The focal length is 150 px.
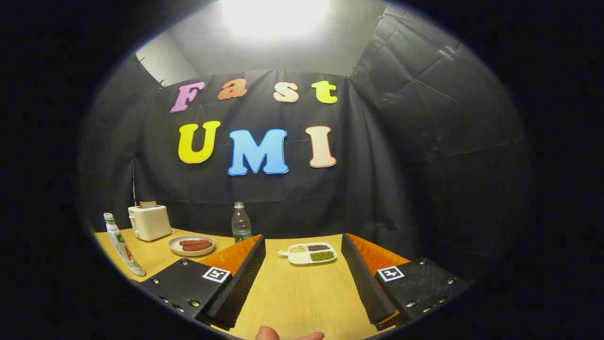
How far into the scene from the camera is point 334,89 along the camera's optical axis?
98.7 centimetres

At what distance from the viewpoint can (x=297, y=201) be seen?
0.820 metres

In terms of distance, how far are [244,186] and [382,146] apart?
786 mm

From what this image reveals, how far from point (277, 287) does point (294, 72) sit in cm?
143.0

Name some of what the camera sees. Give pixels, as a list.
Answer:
- clear plastic bottle [241, 221]
- wooden table [302, 293]
- cream toaster [148, 221]

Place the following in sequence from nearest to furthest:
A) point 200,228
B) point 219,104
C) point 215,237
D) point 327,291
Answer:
point 327,291
point 215,237
point 200,228
point 219,104

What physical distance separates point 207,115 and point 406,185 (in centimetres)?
126.0

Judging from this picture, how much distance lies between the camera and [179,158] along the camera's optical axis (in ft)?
2.278

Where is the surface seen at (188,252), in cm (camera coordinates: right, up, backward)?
(-36.5, -27.2, -31.6)

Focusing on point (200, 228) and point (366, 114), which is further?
point (366, 114)

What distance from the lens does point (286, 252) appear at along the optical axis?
439 millimetres

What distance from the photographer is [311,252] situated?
43.3cm

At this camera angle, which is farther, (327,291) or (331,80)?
(331,80)

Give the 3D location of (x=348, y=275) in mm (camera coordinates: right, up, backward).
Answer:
(109, -291, -309)

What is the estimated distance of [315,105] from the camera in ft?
3.096

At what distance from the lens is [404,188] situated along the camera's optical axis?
0.673m

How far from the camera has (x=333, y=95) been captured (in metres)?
0.979

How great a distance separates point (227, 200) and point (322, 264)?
0.599m
